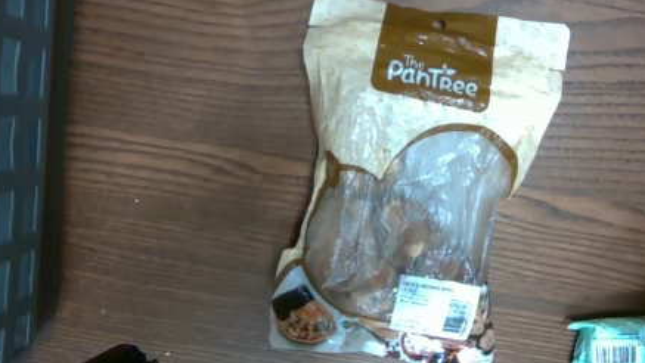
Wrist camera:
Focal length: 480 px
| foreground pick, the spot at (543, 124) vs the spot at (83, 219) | spot at (543, 124) |
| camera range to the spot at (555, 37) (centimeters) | 28.7 |
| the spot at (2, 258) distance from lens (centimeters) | 25.9 |
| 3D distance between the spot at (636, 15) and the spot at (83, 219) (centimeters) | 38.4 |
